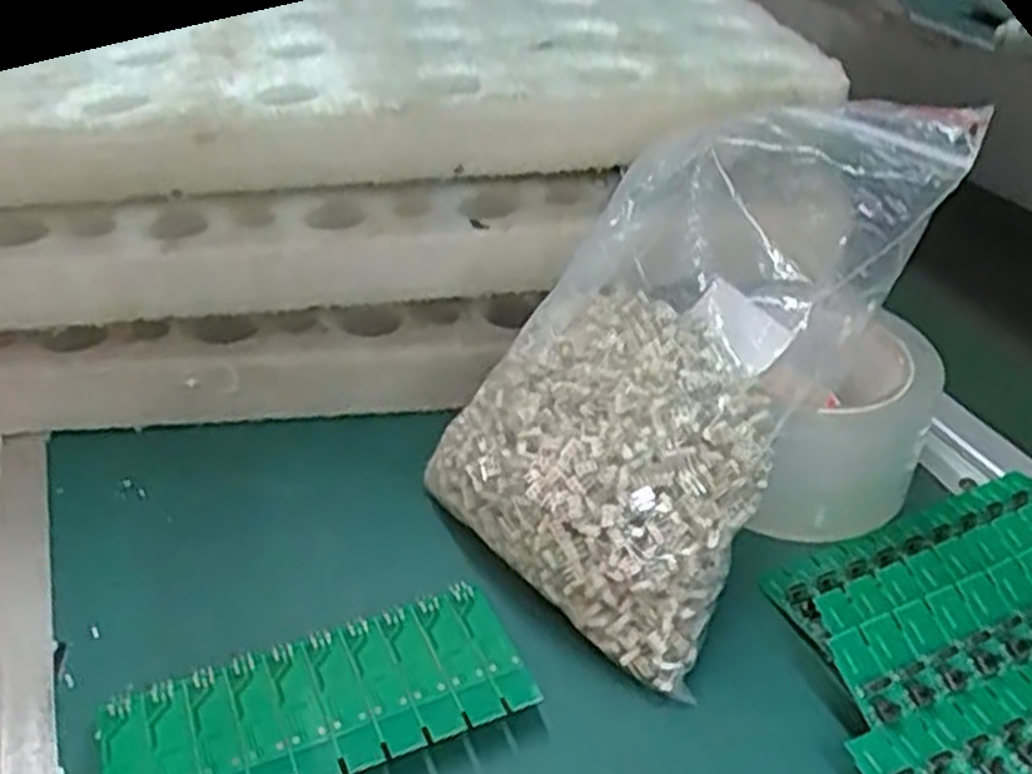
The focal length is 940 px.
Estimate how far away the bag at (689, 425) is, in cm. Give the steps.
Opposite edges: (987, 104), (666, 694)
Physical span ≈ 24.8 cm
Span in pixels = √((987 - 666)² + (694 - 104)²) = 672 px
Depth = focal length × physical span / span in pixels = 940 × 24.8 / 672 = 34.7 cm
